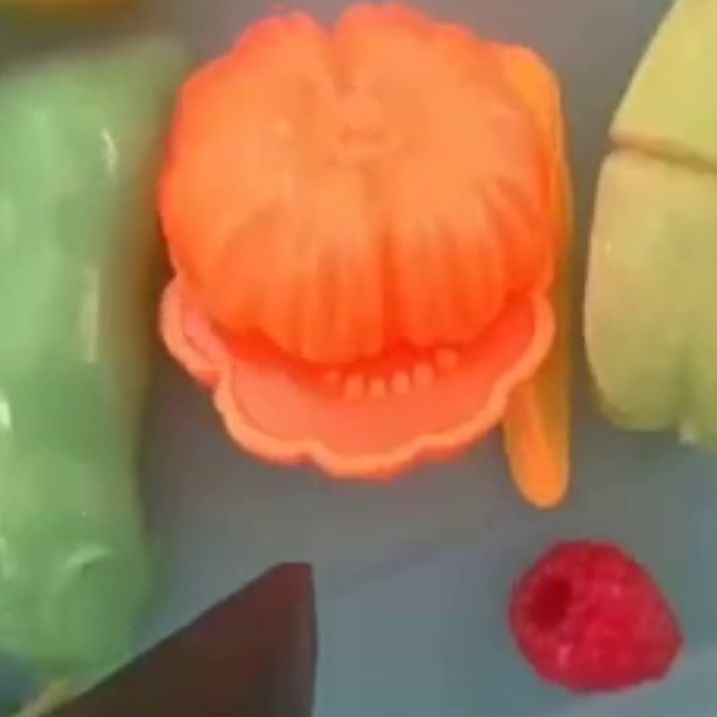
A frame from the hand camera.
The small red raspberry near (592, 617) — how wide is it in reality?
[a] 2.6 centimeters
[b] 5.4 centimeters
[a] 2.6 centimeters
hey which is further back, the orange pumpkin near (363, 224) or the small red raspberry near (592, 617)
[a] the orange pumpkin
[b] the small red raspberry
[b] the small red raspberry
